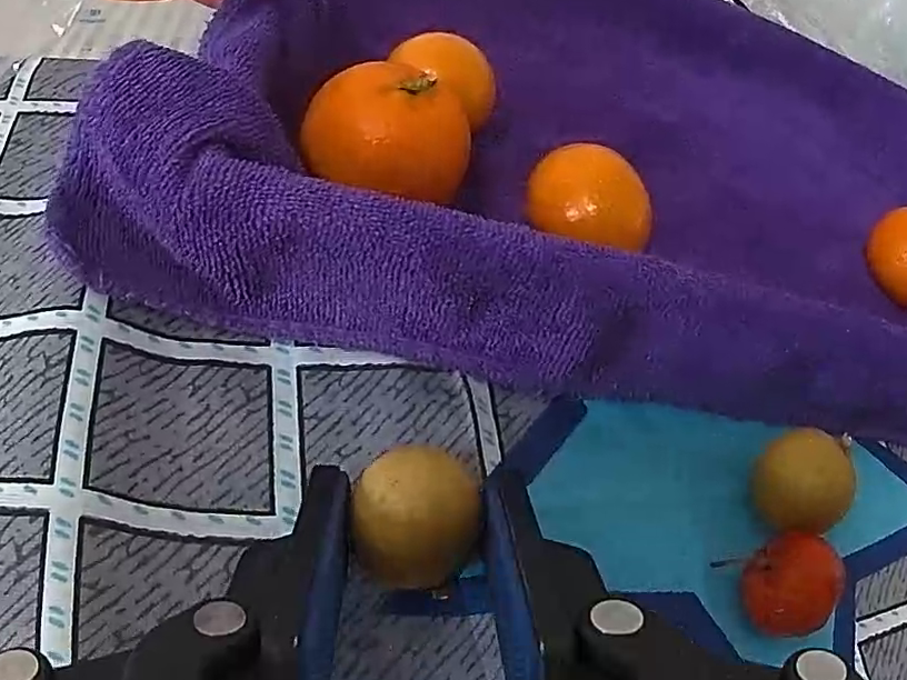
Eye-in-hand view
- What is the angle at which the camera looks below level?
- 48°.
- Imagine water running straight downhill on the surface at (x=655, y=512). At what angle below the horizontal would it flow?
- 0°.
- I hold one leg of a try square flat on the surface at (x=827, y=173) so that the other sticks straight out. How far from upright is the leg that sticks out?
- 1°.
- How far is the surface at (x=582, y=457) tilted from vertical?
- 88°.
